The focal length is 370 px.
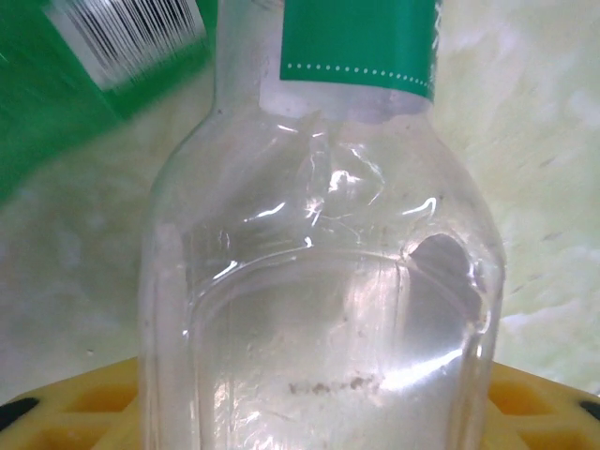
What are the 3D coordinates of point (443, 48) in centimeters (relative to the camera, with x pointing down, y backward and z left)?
(-7.0, -14.6, -5.7)

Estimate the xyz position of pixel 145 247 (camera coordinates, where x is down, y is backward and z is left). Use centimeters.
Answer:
(0.9, -13.5, 5.7)

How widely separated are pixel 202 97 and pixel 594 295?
188 millimetres

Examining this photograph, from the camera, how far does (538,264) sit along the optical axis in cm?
15.8

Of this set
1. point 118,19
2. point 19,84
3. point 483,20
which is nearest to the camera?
point 118,19

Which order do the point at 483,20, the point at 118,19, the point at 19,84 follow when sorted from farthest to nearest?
the point at 483,20, the point at 19,84, the point at 118,19

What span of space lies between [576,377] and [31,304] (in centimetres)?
22.9

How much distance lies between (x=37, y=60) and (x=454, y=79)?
0.155 m

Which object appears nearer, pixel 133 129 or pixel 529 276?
pixel 133 129

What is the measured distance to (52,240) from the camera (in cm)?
13.2

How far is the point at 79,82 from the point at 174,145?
0.129 ft

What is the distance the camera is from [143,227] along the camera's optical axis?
0.136 meters

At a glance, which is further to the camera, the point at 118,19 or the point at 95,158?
the point at 95,158

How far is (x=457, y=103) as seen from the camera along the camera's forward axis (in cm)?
14.9

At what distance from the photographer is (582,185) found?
0.158m

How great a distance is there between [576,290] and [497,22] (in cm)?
12.0

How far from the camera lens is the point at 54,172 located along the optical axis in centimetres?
13.1

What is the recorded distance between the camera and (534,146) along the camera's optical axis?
154 millimetres

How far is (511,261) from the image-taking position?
0.157 metres

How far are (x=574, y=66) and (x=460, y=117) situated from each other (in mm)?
56

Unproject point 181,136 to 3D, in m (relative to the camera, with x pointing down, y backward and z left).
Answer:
(-0.033, -0.135, 0.044)

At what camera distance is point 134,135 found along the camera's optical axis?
0.439ft
